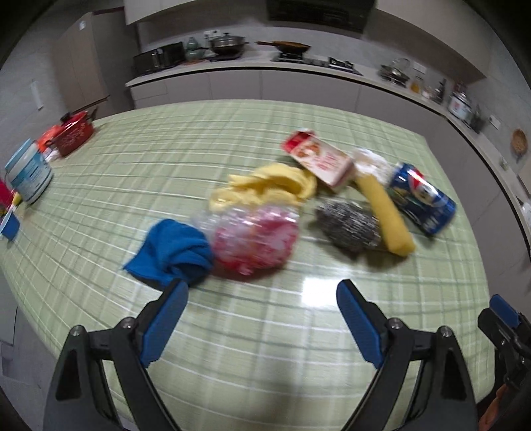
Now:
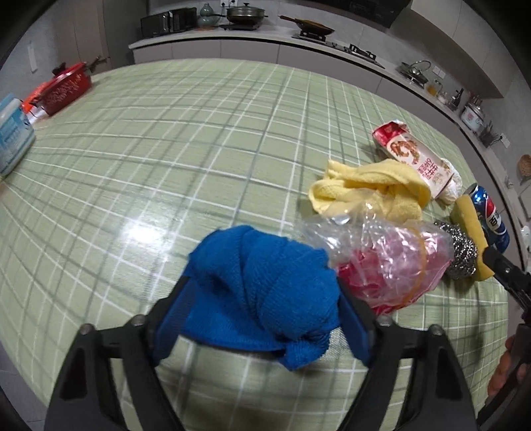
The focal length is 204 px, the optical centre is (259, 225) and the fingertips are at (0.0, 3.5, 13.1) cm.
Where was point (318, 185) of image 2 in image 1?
[216, 192]
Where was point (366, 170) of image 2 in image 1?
[247, 176]
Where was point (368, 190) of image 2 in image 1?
[247, 189]
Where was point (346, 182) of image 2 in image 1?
[235, 187]
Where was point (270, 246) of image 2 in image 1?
[171, 227]
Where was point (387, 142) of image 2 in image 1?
[292, 148]
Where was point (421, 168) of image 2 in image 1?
[320, 163]
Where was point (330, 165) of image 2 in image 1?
[231, 178]
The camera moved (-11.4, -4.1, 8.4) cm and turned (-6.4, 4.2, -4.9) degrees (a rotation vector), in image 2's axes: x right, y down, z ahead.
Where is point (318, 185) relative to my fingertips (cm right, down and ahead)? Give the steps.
In image 1: (216, 192)
Lens distortion: small
Without the rotation = (216, 192) rotated by (6.4, -4.2, 4.9) degrees = (203, 163)
Parallax in x = 203 - 318 = -115 px
Pixels from centre = 203 - 259 = -56 px
Depth = (focal length * move right - pixels from centre * move ahead) / parallax = (204 * (-11.4) - (-56) * 8.4) / (-115) = (-2325.6 - (-470.4)) / (-115) = -1855.2 / (-115) = 16.1 cm
Right of the camera ~ 4.9 cm
Down from the camera ~ -3.4 cm
Offset = (right, down, depth) - fingertips = (4.9, -3.4, 16.1) - (0.0, 3.5, 13.1) = (4.9, -6.9, 3.0) cm
Between the fingers? no
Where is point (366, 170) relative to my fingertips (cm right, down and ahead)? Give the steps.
In image 1: (247, 176)
Lens distortion: too large to triangulate
Depth by eye ~ 14.6 cm
Right of the camera ~ 8.8 cm
Down from the camera ~ -4.5 cm
Offset = (right, down, depth) - fingertips = (8.8, -4.5, 14.6) - (0.0, 3.5, 13.1) = (8.8, -8.0, 1.5) cm
Between the fingers? no
